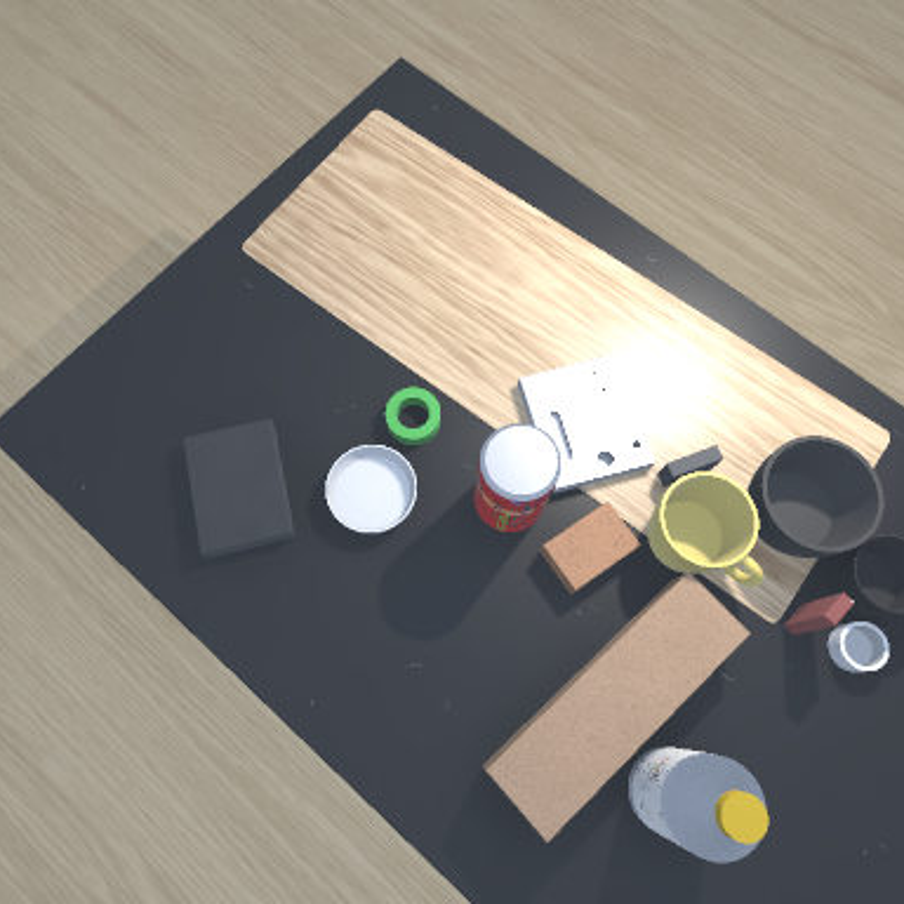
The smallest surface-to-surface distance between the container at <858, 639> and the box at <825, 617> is 2 centimeters.
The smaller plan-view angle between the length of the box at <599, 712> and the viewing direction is 46°.
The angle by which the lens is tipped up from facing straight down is 18°.
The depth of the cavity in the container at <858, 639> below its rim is 2 centimeters.
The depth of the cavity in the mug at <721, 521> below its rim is 7 centimeters.
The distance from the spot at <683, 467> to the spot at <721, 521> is 6 centimeters.
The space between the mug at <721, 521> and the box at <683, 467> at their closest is 1 centimeter.
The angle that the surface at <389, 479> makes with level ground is 1°.
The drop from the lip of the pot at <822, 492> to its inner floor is 6 centimeters.
